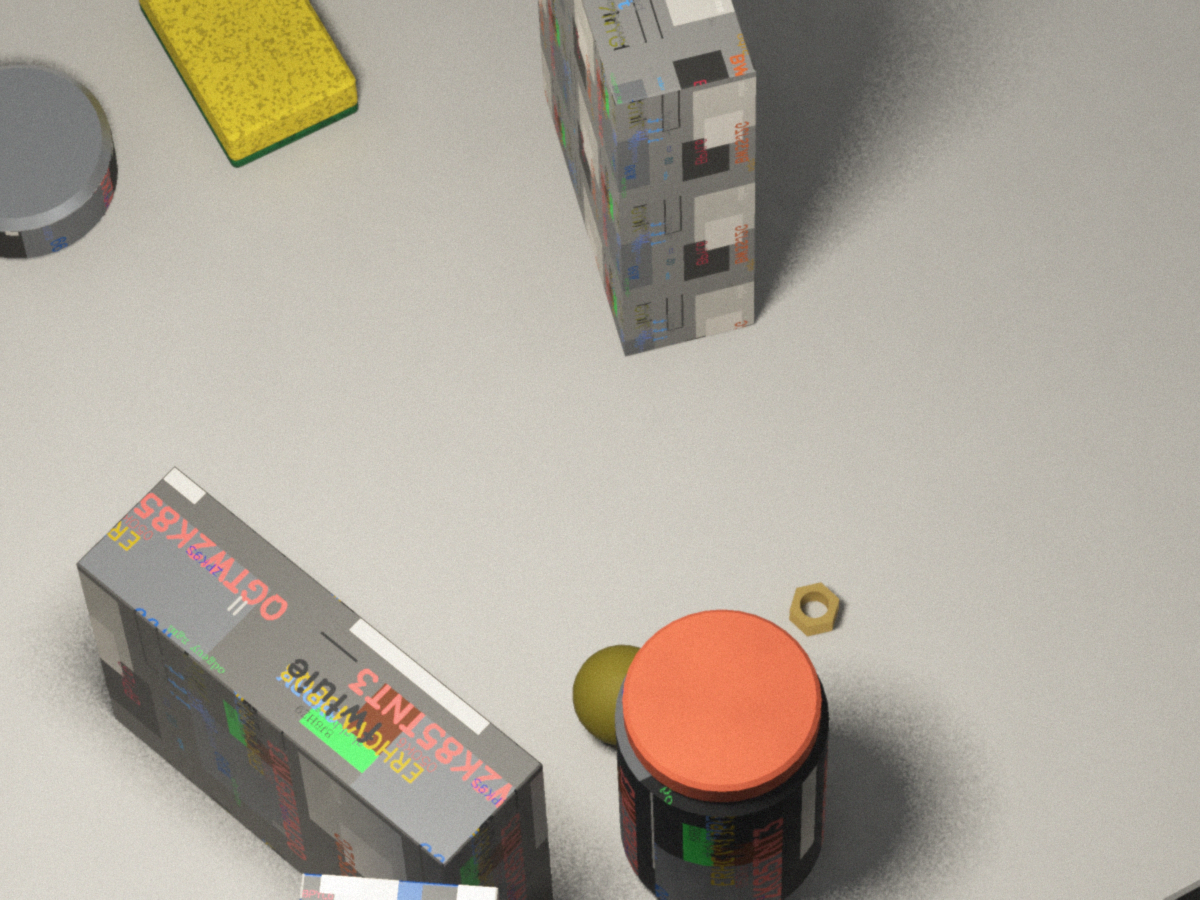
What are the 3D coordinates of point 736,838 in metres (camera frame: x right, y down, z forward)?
(0.055, 0.157, 2.215)

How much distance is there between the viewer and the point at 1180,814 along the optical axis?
91.21 inches

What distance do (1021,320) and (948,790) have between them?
0.749 feet

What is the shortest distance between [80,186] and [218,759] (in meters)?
0.297

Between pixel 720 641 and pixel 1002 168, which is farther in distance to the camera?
pixel 1002 168

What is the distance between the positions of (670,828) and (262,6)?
0.470 meters

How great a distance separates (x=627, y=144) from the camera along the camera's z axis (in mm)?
2250

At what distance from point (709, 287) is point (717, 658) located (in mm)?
236

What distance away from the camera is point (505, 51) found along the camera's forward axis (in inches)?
98.01

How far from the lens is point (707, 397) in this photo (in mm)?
2409

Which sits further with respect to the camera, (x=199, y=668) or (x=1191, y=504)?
(x=1191, y=504)

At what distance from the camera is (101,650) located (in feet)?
7.474

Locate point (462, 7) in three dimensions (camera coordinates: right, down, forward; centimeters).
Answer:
(-6.3, -20.2, 250.0)

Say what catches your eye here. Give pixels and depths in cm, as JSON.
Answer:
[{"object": "box", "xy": [659, 158], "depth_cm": 226.7}, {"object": "nut", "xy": [814, 595], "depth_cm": 235.9}]

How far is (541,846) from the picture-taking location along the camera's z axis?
2231mm

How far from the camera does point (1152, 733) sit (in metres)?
2.333

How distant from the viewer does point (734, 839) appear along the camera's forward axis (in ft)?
7.271
